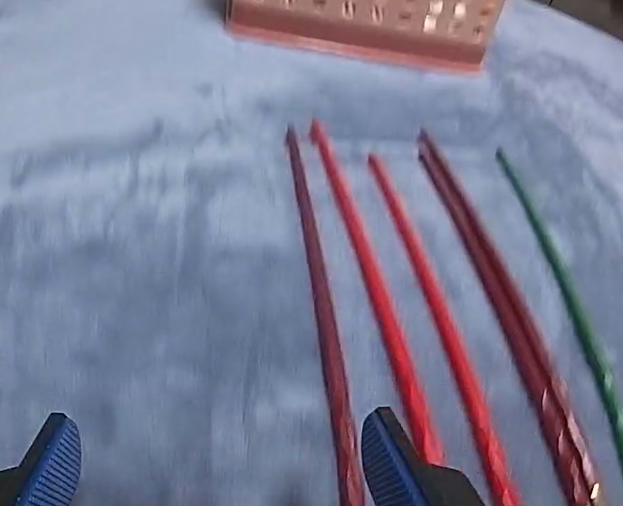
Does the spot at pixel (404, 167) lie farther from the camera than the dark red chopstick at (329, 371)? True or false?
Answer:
true
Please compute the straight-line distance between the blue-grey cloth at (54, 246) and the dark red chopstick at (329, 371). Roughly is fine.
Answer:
11 centimetres
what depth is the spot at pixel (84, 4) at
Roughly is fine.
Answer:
34 centimetres
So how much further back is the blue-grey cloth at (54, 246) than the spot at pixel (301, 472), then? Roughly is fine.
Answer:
3 centimetres
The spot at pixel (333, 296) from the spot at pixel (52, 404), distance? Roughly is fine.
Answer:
11 centimetres
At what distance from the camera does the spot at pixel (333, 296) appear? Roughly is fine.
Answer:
22 centimetres
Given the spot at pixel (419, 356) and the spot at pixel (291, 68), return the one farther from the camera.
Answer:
the spot at pixel (291, 68)
